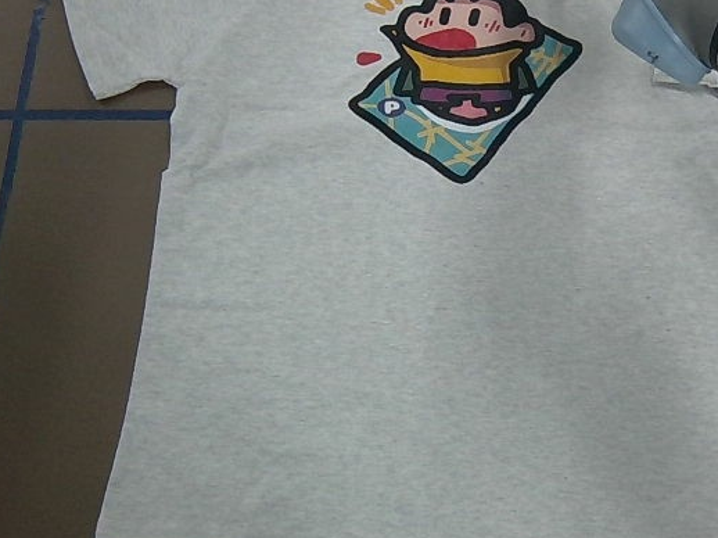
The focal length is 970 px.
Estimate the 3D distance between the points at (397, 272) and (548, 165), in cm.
16.8
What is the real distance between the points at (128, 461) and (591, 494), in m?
0.375
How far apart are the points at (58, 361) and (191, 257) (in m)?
0.138
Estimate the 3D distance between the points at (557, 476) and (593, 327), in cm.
12.8
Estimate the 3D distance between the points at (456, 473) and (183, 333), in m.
0.259
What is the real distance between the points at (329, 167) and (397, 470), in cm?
27.8
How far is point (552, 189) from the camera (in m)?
0.872
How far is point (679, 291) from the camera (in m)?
0.840
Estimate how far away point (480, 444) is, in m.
0.790
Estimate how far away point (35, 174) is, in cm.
87.1
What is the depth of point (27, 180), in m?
0.867
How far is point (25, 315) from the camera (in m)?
0.826
